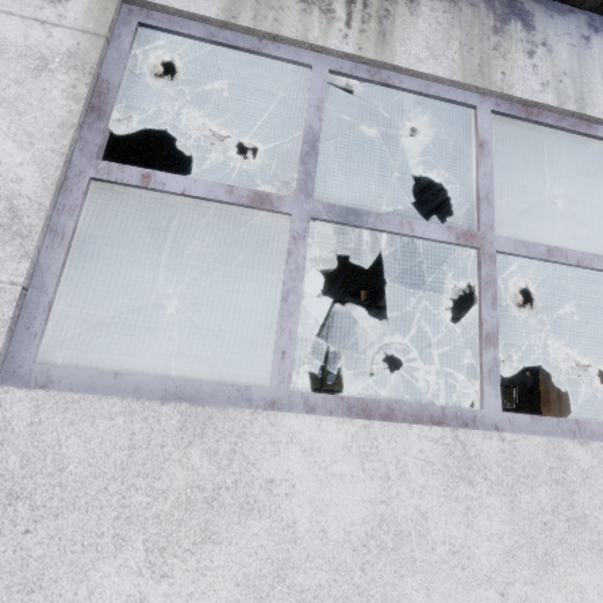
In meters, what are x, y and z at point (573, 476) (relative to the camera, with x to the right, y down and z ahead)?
(1.37, 0.87, 2.12)

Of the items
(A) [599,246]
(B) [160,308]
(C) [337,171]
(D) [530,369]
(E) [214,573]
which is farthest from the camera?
(D) [530,369]

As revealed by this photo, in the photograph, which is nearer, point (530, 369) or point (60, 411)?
point (60, 411)

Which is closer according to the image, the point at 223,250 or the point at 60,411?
the point at 60,411

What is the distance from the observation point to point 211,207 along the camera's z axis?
8.65 metres

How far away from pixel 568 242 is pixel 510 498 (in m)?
7.37

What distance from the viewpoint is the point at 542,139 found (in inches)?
184

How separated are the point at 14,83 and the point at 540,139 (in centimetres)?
494

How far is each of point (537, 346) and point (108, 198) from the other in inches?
649

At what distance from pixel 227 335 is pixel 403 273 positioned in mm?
9276

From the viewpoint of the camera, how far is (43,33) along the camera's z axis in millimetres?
2239

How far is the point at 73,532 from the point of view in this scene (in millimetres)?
1786

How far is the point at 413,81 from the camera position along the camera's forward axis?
8.58 ft

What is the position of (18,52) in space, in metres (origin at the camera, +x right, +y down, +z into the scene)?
(-1.40, -1.25, 2.20)

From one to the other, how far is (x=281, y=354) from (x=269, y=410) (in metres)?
0.26

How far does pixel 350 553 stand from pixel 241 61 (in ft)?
13.8

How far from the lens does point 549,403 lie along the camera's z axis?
18975 millimetres

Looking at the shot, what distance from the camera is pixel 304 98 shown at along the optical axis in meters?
4.61

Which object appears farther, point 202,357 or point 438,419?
point 202,357

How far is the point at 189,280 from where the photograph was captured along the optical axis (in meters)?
13.5

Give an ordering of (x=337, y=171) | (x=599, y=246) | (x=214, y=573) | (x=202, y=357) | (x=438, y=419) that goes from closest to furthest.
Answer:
(x=214, y=573) < (x=438, y=419) < (x=337, y=171) < (x=599, y=246) < (x=202, y=357)

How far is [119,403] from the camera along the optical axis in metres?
1.91

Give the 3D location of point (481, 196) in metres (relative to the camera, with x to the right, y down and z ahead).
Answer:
(1.10, -0.64, 2.49)
